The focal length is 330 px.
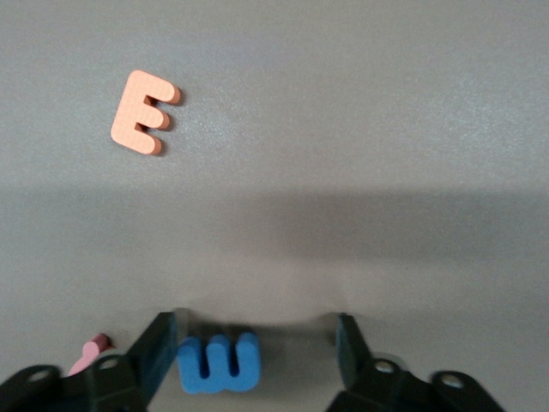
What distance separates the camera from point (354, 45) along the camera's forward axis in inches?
5.39

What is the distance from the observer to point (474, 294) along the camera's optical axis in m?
0.15

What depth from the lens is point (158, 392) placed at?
0.16 metres

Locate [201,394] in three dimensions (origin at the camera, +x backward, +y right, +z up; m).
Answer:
(-0.159, -0.037, -0.089)

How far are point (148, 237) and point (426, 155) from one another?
127 mm

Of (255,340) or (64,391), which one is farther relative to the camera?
(255,340)

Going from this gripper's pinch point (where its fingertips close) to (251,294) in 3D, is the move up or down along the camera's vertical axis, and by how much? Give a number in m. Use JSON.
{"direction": "up", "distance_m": 0.023}

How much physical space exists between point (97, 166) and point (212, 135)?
5.4cm

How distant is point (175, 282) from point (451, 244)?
0.12m

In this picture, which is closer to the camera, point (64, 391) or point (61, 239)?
point (64, 391)

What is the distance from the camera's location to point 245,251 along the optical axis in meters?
0.15

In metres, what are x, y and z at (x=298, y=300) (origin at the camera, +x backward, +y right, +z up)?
(-0.151, 0.010, -0.041)

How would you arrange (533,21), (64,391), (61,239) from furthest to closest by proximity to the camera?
1. (61,239)
2. (533,21)
3. (64,391)

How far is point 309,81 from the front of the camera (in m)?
0.14

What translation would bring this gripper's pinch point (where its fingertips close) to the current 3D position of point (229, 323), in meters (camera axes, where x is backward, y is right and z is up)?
(0.010, -0.012, 0.010)

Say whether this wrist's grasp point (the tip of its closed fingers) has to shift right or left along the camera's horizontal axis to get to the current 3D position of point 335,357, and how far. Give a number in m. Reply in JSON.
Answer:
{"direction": "right", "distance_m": 0.037}

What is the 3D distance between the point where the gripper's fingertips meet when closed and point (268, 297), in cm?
2.6

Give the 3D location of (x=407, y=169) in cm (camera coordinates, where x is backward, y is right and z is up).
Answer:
(-14.1, 5.6, 1.7)

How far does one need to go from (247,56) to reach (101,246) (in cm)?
10.8

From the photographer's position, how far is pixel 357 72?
0.453 feet

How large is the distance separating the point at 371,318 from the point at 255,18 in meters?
0.14

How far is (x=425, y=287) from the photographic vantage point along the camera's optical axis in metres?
0.15

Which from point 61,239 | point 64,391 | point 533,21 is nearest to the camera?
point 64,391

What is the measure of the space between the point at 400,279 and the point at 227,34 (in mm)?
129

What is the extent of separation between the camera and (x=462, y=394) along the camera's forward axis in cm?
9.5

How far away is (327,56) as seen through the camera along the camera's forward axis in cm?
13.8
